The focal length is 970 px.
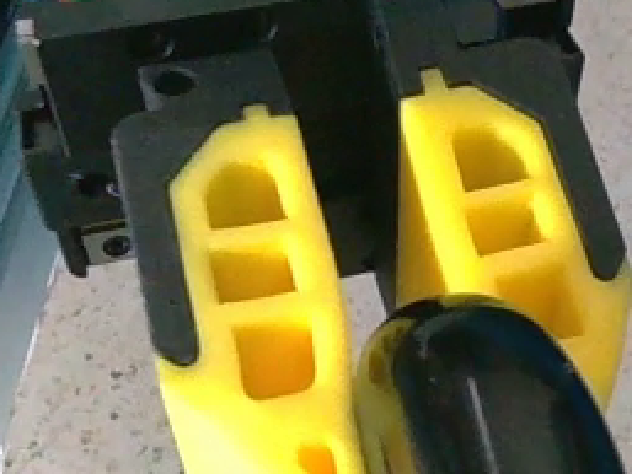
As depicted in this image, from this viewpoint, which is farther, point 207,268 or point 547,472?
point 207,268

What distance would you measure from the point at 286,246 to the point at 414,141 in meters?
0.025

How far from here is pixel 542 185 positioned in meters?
0.134

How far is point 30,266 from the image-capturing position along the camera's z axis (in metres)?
0.386

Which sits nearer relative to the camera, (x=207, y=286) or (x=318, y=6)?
(x=207, y=286)

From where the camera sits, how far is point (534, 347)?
0.328 ft

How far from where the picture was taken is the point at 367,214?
181 millimetres

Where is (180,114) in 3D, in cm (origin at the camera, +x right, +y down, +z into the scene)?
(-1.9, -1.7, 13.8)

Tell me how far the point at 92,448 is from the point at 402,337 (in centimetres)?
24.7

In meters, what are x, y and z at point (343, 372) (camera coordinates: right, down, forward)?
(0.004, 0.017, 0.122)

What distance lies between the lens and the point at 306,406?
0.120 m

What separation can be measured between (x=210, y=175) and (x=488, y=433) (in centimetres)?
5.6

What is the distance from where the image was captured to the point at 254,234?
0.427 feet

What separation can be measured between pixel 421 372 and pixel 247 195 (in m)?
0.046

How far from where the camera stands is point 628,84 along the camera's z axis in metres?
0.506

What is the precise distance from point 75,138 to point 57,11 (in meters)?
0.020

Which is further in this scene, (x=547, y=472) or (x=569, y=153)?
(x=569, y=153)

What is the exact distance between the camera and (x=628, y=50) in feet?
1.726

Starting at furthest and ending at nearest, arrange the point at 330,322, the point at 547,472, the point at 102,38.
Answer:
1. the point at 102,38
2. the point at 330,322
3. the point at 547,472

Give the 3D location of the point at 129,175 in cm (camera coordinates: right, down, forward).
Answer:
(-2.5, -0.8, 13.3)

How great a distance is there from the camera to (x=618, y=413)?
367mm

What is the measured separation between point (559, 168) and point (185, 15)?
6.0 centimetres

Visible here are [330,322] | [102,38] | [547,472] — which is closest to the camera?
[547,472]
